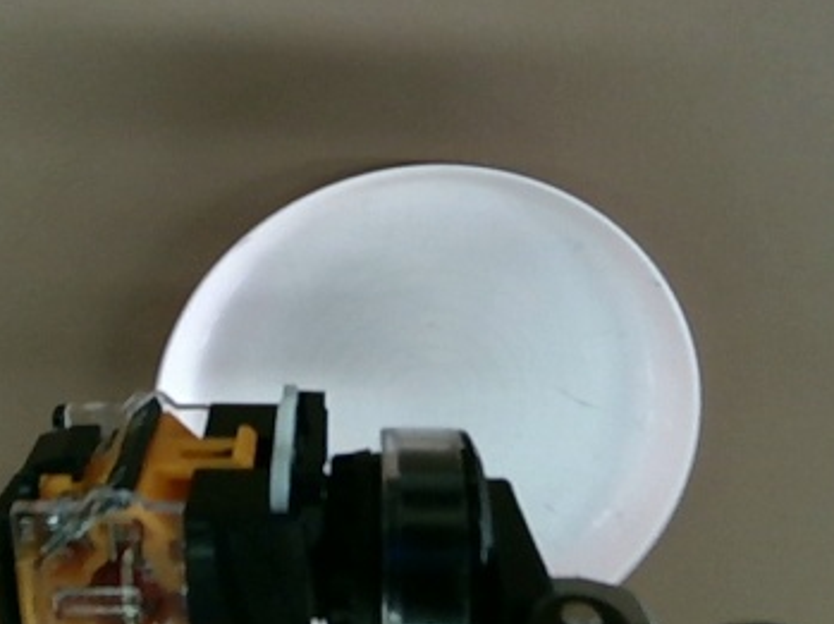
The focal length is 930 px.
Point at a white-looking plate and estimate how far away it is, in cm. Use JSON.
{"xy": [464, 297], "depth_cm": 31.6}
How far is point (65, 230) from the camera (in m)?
0.308
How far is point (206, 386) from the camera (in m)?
0.318
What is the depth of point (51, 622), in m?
0.132
